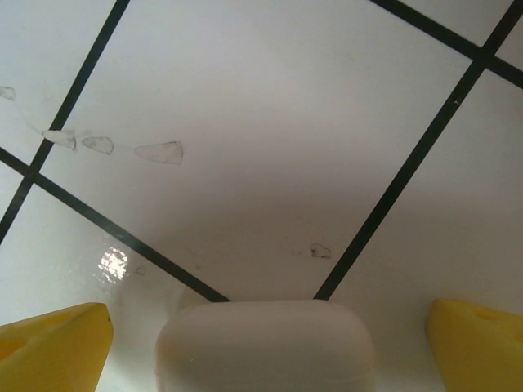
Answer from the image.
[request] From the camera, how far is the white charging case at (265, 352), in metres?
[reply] The white charging case at (265, 352) sits about 0.086 m away.
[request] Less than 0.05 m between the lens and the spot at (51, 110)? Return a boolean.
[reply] False
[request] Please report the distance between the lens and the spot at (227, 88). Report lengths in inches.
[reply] Depth: 3.8 in.
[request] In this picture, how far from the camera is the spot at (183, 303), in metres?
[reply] 0.102 m.
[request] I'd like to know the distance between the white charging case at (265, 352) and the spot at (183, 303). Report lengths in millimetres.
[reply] About 31 mm apart.
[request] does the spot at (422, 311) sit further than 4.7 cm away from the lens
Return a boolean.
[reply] True
